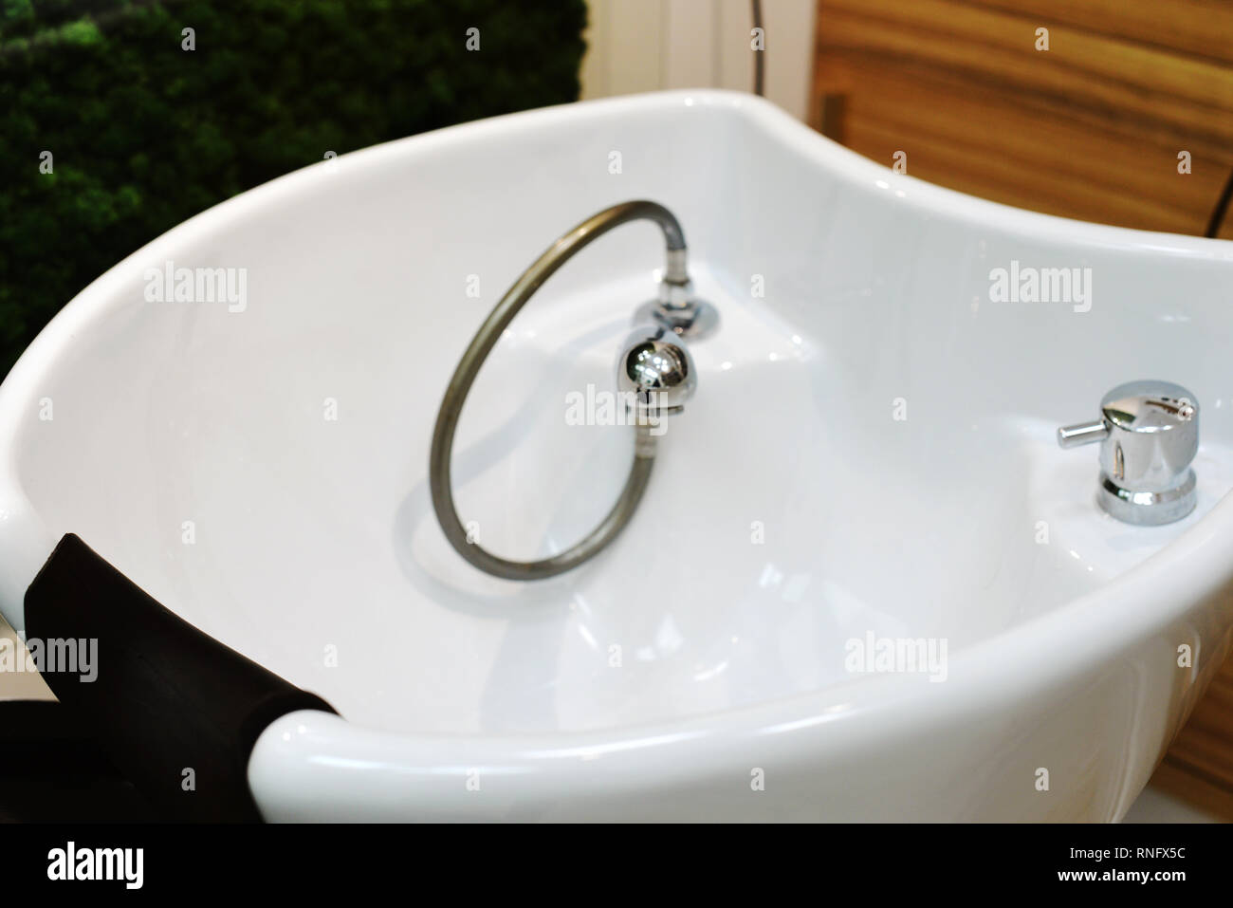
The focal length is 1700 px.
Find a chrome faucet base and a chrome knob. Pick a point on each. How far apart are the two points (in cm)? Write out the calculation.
Chrome faucet base: pixel (1148, 502), depth ~ 88.4 cm
Chrome knob: pixel (1143, 451), depth ~ 86.4 cm
Difference in the image plane ~ 2.8 cm
Depth difference = 88.4 - 86.4 = 2.0 cm
Straight-line distance = sqrt(difference in the image plane**2 + depth difference**2) = sqrt(2.8**2 + 2.0**2) = 3.4 cm
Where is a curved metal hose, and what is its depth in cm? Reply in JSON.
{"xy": [484, 352], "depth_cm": 97.4}
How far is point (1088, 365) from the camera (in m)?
0.958
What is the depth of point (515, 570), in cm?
103.5
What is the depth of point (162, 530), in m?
0.881
